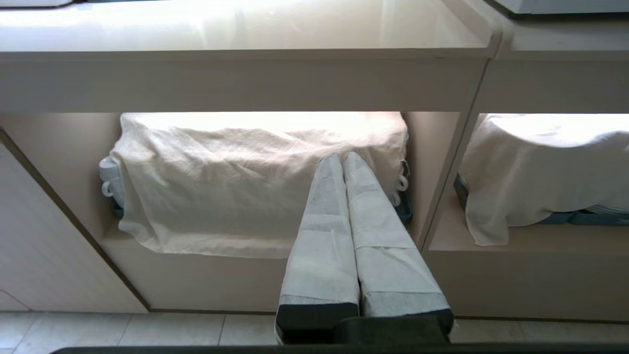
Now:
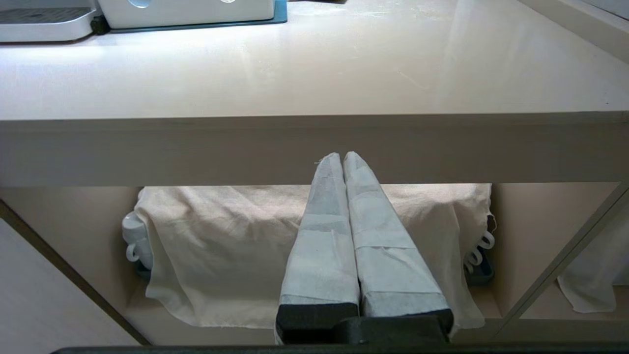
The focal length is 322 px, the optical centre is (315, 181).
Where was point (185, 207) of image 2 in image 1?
[152, 153]
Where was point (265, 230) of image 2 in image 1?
[216, 171]
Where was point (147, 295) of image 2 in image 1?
[120, 228]
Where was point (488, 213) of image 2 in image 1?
[402, 159]
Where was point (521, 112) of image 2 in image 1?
[364, 48]
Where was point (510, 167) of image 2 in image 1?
[372, 96]
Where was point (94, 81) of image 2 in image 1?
[69, 31]
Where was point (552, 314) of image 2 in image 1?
[456, 247]
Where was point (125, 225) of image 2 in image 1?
[101, 165]
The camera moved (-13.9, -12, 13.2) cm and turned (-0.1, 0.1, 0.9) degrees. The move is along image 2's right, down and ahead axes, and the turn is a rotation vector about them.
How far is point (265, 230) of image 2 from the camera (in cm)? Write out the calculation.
Match in image 1: (216, 171)
Lens distortion: small
With the camera's turn undone = (216, 171) rotated by (0.1, -0.1, -0.9) degrees = (215, 172)
Disparity in y = 172 − 230 = -58 px
Pixels from centre = 172 − 181 = -9 px
Depth = (focal length × move down − pixels from centre × move ahead) ÷ disparity = (322 × (-12) − (-9) × 13.2) ÷ (-58) = (-3864 − (-118.8)) ÷ (-58) = -3745.2 ÷ (-58) = 64.6 cm
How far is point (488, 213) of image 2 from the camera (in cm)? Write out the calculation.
Match in image 1: (402, 159)
Lens distortion: small
With the camera's turn undone = (402, 159) rotated by (0.1, -0.1, -0.9) degrees = (401, 157)
Disparity in x = 401 − 488 = -87 px
Pixels from centre = 401 − 315 = 86 px
Depth = (focal length × move right − pixels from centre × move ahead) ÷ disparity = (322 × (-13.9) − 86 × 13.2) ÷ (-87) = (-4475.8 − 1135.2) ÷ (-87) = -5611 ÷ (-87) = 64.5 cm
